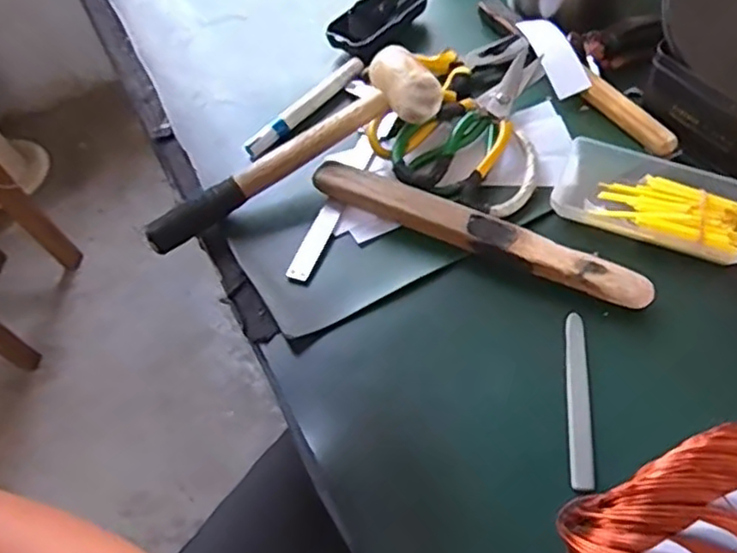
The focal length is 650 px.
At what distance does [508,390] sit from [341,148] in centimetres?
25.4

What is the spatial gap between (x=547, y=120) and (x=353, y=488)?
350mm

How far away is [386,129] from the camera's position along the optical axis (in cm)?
58.4

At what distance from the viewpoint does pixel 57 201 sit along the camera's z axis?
5.344 ft

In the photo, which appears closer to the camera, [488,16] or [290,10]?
[488,16]

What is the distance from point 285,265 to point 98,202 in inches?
48.89

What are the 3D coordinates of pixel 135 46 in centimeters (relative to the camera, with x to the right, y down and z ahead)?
(-22.7, -22.8, 70.3)

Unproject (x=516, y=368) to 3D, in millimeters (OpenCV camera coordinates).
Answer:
(105, 66, 444)

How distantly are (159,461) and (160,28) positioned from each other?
2.903ft

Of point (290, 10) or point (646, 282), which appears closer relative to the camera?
point (646, 282)

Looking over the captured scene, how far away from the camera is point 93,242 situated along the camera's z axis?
1.554 meters

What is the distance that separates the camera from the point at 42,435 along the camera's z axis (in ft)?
4.527

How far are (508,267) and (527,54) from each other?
0.232 metres

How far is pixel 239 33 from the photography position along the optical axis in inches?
27.92

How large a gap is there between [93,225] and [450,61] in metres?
1.205

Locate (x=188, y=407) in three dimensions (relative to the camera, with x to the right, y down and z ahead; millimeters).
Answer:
(-353, 266, 1351)

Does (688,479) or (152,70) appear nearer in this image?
(688,479)

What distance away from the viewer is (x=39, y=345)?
1449 mm

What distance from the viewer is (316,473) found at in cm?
43.4

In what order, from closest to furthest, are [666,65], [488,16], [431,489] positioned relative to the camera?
[431,489]
[666,65]
[488,16]

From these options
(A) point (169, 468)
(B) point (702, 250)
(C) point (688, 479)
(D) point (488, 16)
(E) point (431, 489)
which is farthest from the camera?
(A) point (169, 468)

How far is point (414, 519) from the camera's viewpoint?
1.322 ft

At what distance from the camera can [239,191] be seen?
53.9 cm
